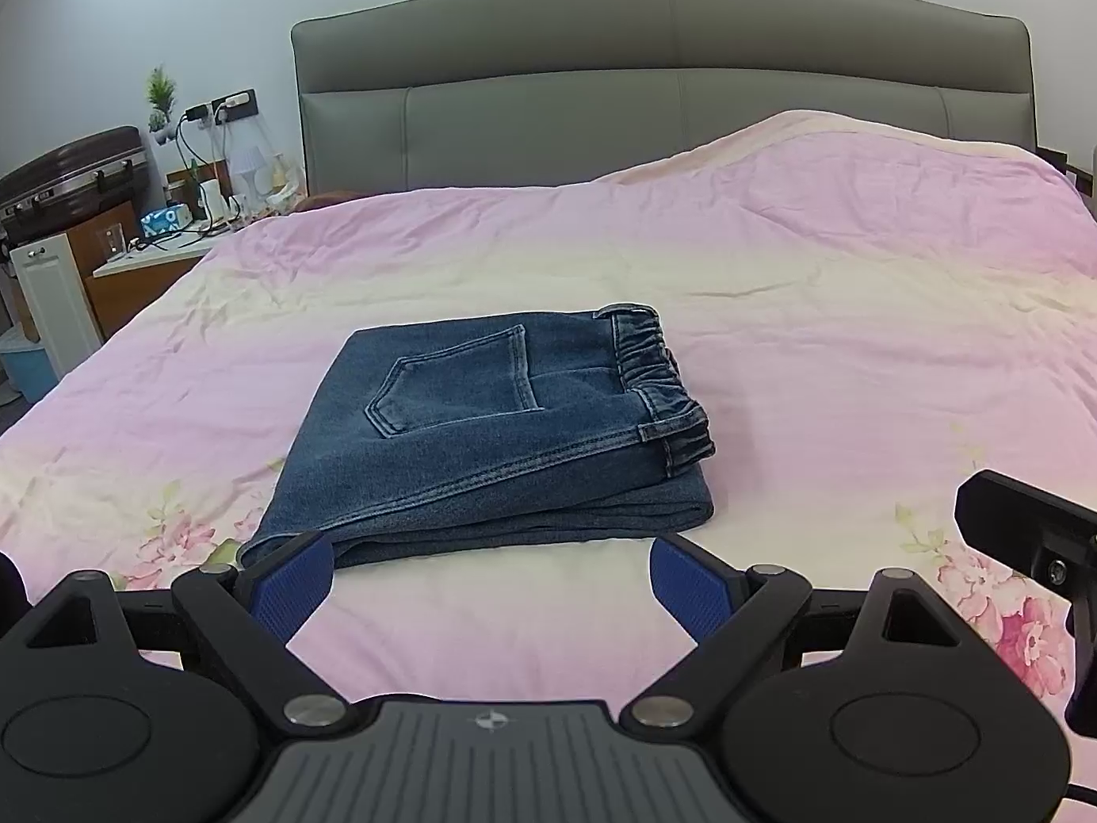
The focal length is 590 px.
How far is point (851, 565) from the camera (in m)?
0.31
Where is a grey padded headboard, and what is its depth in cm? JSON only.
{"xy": [556, 81], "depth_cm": 114.1}
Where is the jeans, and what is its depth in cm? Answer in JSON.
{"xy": [520, 428], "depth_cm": 37.5}
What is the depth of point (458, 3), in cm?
114.5
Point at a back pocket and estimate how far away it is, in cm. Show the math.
Pixel: (476, 378)
Endpoints: (375, 396), (527, 366)
Size in the image = √((527 - 375)² + (396 - 366)²) = 155 px
Real size ≈ 12.4 cm
Distance = focal length · real size / size in the image = 590 · 12.4 / 155 = 47.2 cm
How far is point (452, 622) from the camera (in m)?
0.32
